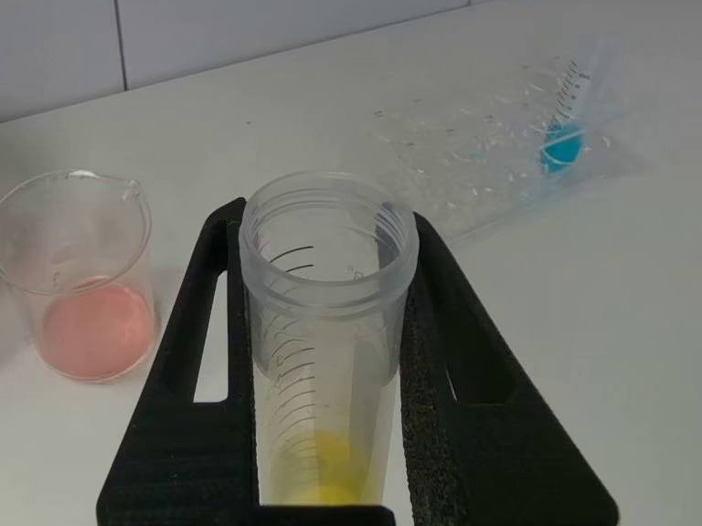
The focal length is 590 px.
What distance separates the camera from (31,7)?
393 millimetres

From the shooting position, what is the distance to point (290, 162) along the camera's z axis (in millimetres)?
482

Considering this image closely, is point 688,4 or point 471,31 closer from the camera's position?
point 471,31

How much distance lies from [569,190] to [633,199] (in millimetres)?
55

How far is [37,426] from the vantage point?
0.322 meters

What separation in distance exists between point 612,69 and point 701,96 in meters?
0.088

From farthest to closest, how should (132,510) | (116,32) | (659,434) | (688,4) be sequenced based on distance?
(688,4)
(116,32)
(659,434)
(132,510)

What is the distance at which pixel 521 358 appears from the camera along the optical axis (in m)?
0.417

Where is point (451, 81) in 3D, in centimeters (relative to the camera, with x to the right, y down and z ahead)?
(9.4, -17.6, 58.3)

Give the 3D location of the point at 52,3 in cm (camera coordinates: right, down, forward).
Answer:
(-21.9, -19.2, 40.0)

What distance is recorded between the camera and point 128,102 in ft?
1.593

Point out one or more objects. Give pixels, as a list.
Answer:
- beaker [73,273]

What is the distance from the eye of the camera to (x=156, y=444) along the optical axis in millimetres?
72

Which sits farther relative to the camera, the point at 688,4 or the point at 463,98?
the point at 688,4

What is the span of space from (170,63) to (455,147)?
0.263 metres

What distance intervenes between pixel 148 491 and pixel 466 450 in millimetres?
38

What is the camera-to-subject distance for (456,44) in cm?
62.4

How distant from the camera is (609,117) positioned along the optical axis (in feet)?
1.949
